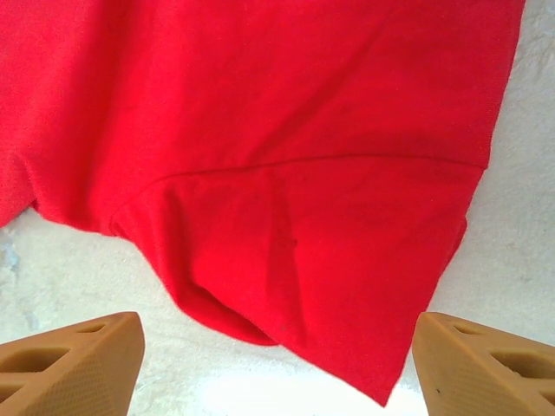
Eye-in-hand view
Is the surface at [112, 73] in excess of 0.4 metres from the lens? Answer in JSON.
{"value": false}

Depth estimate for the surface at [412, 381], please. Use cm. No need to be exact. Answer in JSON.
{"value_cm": 14}

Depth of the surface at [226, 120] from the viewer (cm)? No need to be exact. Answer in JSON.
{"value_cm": 15}

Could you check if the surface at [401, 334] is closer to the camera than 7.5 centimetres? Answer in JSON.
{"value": false}

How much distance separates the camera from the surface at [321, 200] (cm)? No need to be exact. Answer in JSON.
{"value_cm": 14}

